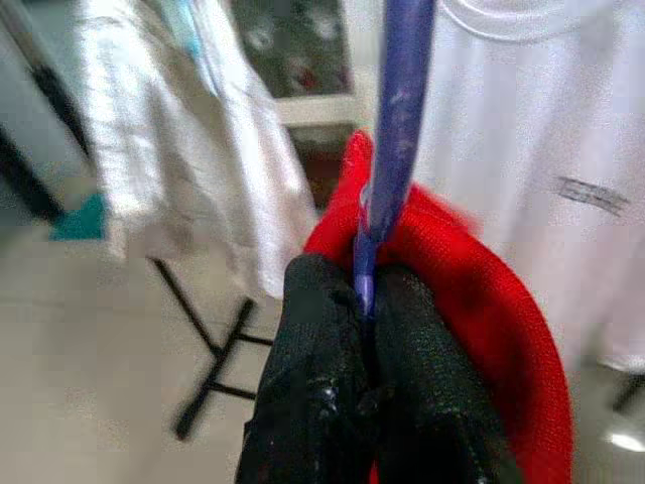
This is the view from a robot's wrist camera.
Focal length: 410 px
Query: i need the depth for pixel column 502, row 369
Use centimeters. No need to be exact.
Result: It's roughly 8 centimeters from the lens.
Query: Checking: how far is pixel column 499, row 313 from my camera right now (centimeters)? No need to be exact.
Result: It's about 8 centimeters away.
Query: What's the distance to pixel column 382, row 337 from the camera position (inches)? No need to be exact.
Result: Pixel column 382, row 337 sits about 3 inches away.
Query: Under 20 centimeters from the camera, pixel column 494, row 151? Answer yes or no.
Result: No.
